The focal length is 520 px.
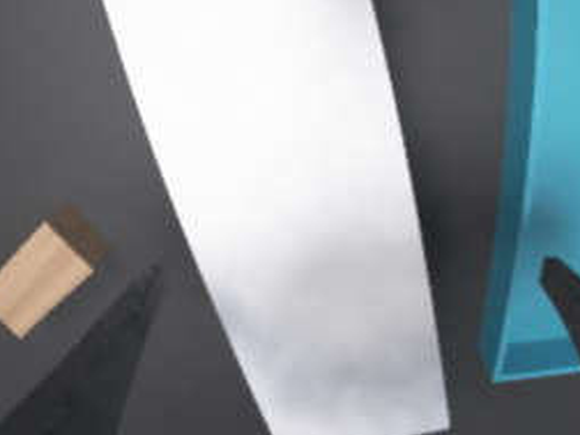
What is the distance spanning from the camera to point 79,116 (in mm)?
179

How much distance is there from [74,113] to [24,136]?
25 millimetres

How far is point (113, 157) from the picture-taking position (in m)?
0.185

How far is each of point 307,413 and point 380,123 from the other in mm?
103

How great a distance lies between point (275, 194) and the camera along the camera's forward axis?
0.137 metres

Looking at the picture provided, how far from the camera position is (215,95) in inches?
4.97

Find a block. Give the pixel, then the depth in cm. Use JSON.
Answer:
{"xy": [291, 176], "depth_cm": 13.4}

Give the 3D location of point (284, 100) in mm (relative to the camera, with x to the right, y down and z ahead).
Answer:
(-2, -29, 126)

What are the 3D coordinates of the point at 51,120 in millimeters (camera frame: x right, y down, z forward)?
(-90, -36, 180)

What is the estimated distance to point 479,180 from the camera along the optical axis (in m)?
0.182

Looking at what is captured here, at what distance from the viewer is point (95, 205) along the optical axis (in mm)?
194

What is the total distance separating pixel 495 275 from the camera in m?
0.191

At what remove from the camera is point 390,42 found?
163 mm
